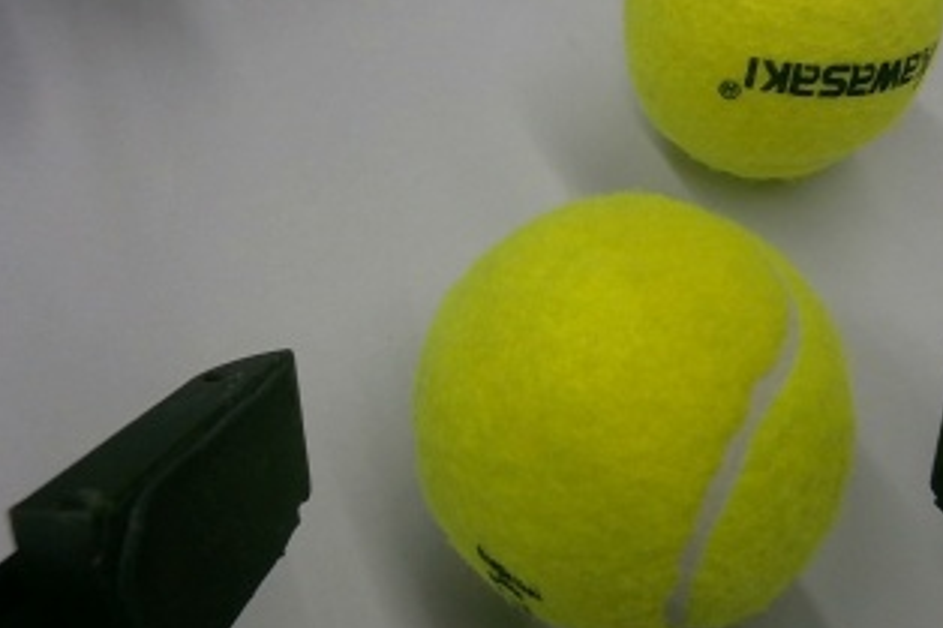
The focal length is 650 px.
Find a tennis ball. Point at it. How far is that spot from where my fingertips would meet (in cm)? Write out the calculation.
Where the fingertips would meet: pixel (614, 382), depth: about 11.2 cm
Tennis ball: pixel (632, 398), depth: about 7.4 cm
Ahead = object depth - fingertip depth = 7.4 - 11.2 = -3.8 cm
Right of the fingertips: about -0.1 cm
Down from the fingertips: about -0.1 cm
Total distance = sqrt(ahead^2 + right^2 + down^2) = sqrt((-3.8)^2 + (-0.1)^2 + (-0.1)^2) = 3.8 cm
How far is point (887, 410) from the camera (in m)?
0.137
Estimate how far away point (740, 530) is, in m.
0.076
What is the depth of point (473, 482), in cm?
8.1
